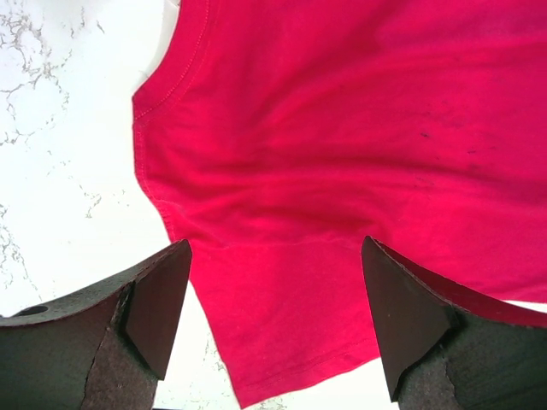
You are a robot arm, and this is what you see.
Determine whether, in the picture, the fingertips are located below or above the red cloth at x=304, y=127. below
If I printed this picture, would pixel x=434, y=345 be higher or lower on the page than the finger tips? lower
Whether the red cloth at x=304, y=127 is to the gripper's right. yes
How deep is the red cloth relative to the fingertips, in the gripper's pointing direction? around 13.7 cm
